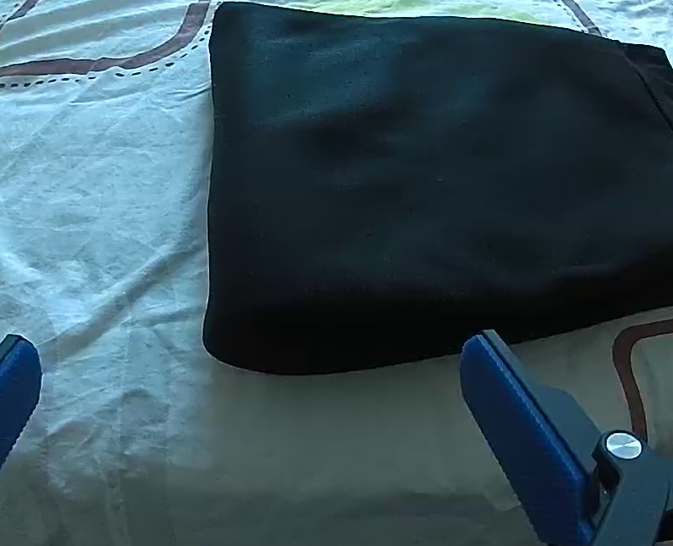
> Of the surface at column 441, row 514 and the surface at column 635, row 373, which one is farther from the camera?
surface at column 635, row 373
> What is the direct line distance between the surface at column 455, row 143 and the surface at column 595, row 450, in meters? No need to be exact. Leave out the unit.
0.18
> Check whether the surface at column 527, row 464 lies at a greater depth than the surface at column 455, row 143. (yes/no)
No.
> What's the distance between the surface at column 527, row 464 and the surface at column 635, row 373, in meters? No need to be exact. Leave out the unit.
0.17
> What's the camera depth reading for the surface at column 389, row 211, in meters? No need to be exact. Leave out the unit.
0.20
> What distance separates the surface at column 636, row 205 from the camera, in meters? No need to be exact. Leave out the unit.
0.22
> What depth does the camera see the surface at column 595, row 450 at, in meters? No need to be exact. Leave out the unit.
0.08
